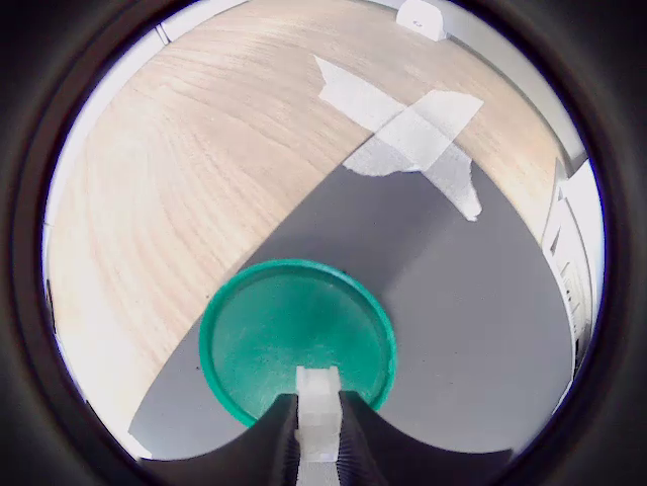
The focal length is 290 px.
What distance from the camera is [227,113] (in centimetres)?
13.2

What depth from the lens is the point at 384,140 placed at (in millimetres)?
126

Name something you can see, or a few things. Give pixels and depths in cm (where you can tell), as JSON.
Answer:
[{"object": "white terminal", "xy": [319, 405]}, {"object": "green lid", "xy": [294, 340], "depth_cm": 11.3}]

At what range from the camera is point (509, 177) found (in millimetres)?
122

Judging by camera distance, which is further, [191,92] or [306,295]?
[191,92]

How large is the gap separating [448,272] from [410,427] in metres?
0.080

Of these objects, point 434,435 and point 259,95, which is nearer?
point 434,435

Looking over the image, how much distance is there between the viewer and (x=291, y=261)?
0.113m

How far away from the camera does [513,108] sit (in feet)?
0.427

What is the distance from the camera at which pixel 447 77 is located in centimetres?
13.3

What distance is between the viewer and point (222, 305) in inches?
4.49

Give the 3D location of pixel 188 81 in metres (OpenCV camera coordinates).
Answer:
(-0.103, -0.127, 0.140)

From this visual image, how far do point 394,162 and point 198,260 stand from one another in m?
0.102

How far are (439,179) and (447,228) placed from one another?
0.024m

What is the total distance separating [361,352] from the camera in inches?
4.37

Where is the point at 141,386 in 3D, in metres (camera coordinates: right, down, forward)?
(-0.120, 0.088, 0.113)

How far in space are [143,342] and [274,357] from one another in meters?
0.084
